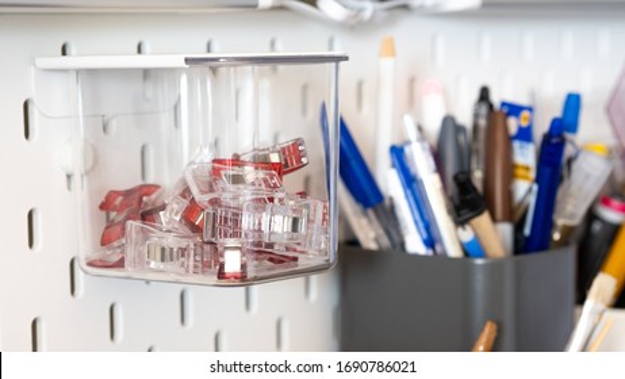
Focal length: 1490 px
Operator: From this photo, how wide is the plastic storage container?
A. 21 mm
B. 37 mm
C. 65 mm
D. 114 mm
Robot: D
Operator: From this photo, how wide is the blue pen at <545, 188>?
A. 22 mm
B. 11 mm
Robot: B
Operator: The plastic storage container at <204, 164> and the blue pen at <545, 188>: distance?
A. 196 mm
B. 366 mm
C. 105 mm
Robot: A
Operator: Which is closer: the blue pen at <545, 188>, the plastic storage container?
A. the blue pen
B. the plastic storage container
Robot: B
